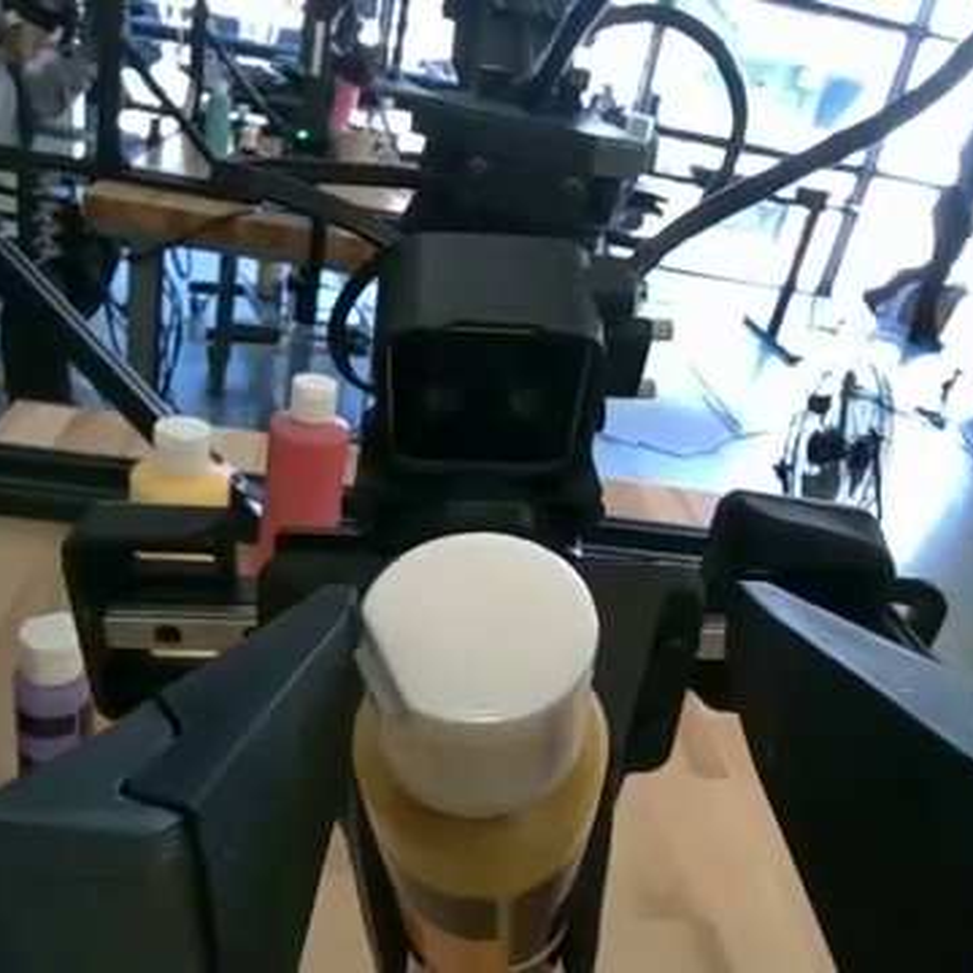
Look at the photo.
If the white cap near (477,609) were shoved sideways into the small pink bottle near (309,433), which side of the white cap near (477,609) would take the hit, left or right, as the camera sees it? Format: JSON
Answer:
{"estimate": "left"}
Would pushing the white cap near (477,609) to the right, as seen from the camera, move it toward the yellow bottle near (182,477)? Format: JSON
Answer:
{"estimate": "no"}
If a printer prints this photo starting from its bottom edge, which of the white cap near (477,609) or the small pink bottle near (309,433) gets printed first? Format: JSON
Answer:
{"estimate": "the white cap"}
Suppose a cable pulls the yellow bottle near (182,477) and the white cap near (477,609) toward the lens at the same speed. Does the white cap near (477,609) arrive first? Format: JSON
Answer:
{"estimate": "yes"}
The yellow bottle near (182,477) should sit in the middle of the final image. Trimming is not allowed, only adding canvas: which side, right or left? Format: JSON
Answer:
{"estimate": "left"}
